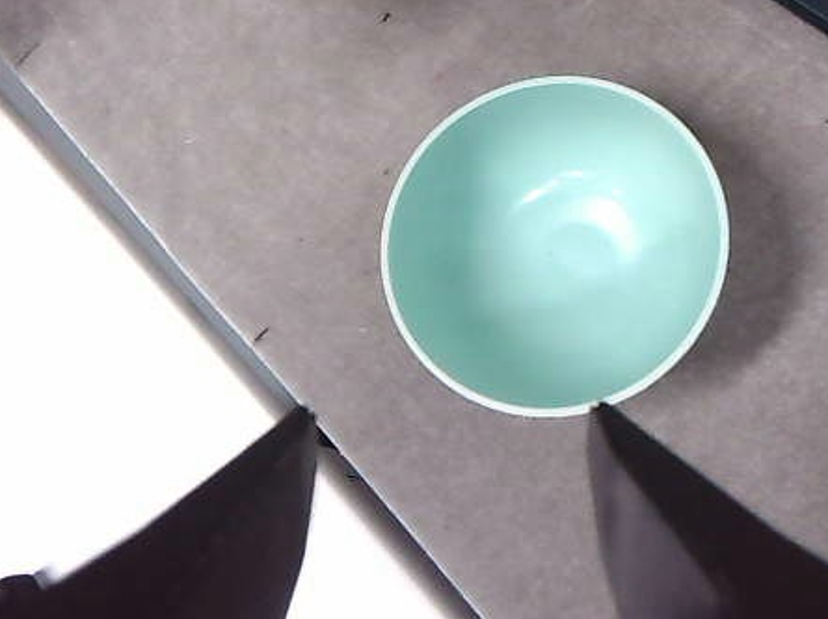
Taken left-right from the claw, the teal bowl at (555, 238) is located 4.3cm right.
In the gripper's forward direction, the gap from the tips to the teal bowl measures 21.1cm.
